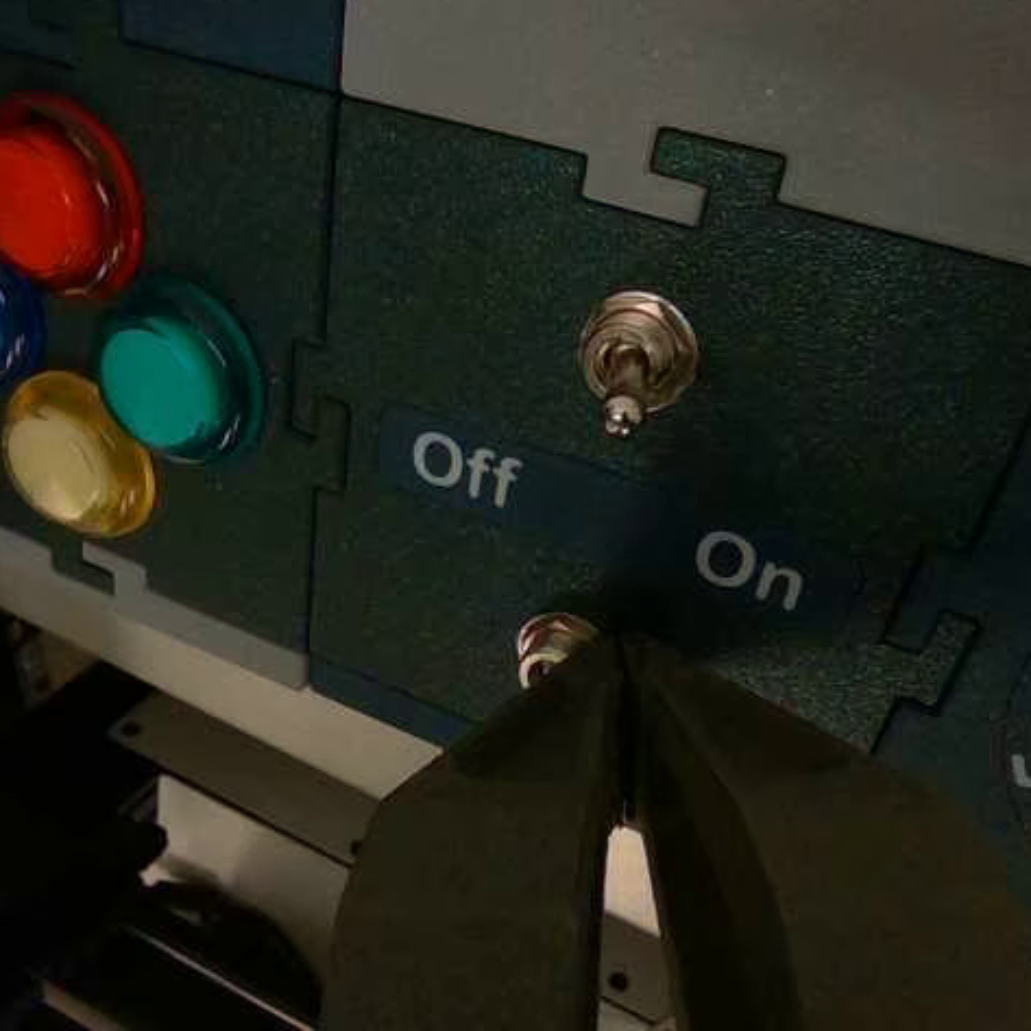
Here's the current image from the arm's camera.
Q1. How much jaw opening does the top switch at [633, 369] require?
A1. 1.6 cm

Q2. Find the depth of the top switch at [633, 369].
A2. 12.5 cm

